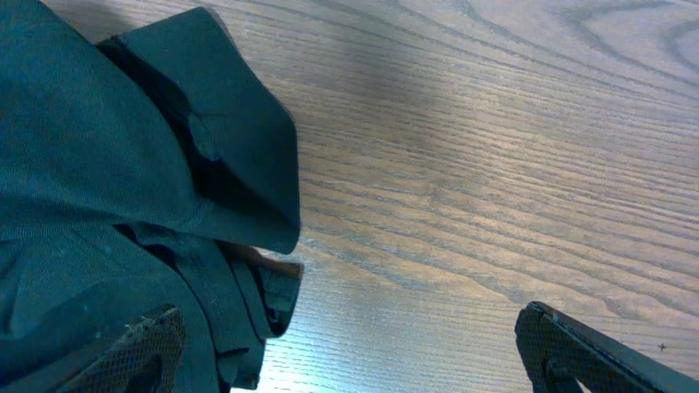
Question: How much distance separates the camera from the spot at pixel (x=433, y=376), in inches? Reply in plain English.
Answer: The distance from the camera to the spot at pixel (x=433, y=376) is 10.0 in.

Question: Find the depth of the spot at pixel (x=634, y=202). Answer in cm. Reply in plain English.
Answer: The distance from the camera to the spot at pixel (x=634, y=202) is 29.0 cm.

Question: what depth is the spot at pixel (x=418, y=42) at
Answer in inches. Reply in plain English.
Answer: Looking through the camera, the spot at pixel (x=418, y=42) is about 11.5 in away.

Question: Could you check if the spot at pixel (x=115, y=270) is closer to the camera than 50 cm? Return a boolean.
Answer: True

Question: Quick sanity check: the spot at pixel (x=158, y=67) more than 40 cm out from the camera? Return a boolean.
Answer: False

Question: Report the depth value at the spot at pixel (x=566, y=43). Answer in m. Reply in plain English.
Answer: The range from the camera to the spot at pixel (x=566, y=43) is 0.307 m.

